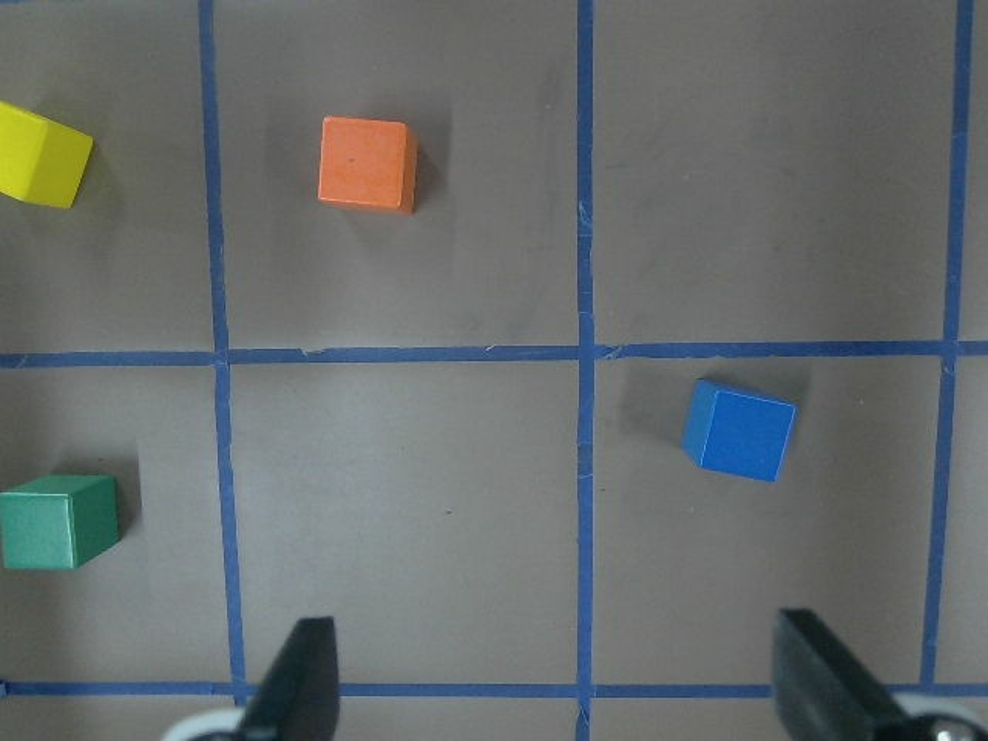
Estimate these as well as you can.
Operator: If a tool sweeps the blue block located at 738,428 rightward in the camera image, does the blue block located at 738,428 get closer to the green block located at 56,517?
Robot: No.
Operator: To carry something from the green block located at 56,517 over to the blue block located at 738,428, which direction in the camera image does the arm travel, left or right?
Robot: Right.
